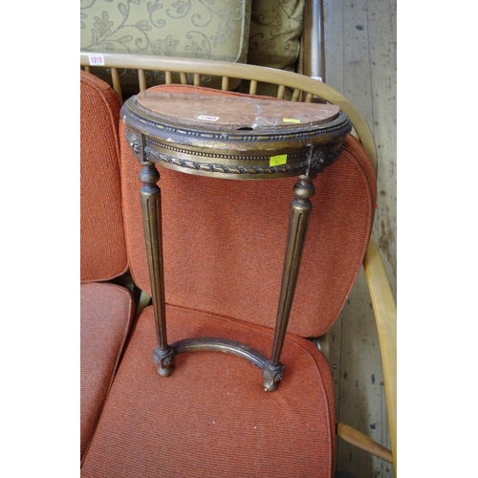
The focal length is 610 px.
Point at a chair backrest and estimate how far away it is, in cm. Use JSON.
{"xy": [254, 238], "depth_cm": 126.6}
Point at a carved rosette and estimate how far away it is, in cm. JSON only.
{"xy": [134, 141], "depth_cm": 100.7}
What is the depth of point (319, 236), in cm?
123.0
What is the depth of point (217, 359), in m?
1.32
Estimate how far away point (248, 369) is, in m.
1.30
